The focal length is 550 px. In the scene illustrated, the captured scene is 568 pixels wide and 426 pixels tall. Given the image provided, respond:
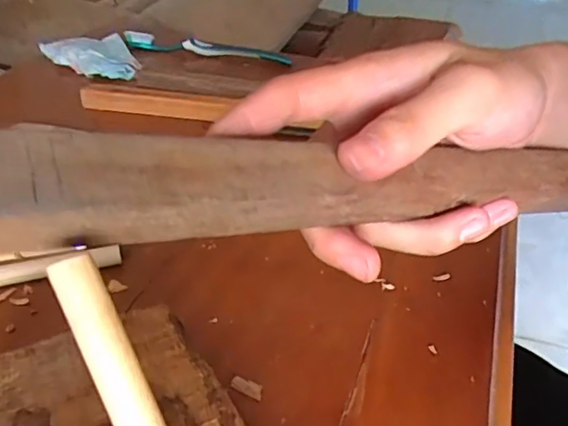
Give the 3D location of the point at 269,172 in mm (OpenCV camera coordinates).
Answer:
(-5, -13, 181)

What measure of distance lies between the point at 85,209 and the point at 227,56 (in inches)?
19.67

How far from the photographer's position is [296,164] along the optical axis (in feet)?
0.615

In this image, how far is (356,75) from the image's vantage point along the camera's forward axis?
0.220 meters

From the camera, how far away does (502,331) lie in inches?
11.87

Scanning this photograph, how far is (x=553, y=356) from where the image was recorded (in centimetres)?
117.6

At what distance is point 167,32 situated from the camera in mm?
1124

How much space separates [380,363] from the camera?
0.287 metres

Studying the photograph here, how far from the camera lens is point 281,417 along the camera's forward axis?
26.1 centimetres

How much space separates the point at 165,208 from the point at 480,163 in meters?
0.142

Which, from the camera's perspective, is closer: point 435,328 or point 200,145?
point 200,145

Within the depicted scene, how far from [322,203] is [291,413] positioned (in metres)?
0.125

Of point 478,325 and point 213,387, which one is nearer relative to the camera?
point 213,387

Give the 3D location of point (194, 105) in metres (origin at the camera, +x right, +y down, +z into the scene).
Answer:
(-0.080, -0.096, 0.496)

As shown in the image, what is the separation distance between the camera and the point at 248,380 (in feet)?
0.912

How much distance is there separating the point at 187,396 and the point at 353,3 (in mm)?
1472

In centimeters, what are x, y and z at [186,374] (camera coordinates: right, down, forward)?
(-4.1, 6.8, 23.4)

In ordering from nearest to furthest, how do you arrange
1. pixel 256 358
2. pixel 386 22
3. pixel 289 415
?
pixel 289 415 < pixel 256 358 < pixel 386 22

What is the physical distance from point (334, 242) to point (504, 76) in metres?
0.091

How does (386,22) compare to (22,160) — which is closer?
(22,160)

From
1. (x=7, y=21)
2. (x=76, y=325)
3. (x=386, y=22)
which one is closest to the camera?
(x=76, y=325)

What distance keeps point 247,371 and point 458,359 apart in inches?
4.39

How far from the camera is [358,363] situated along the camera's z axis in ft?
0.947
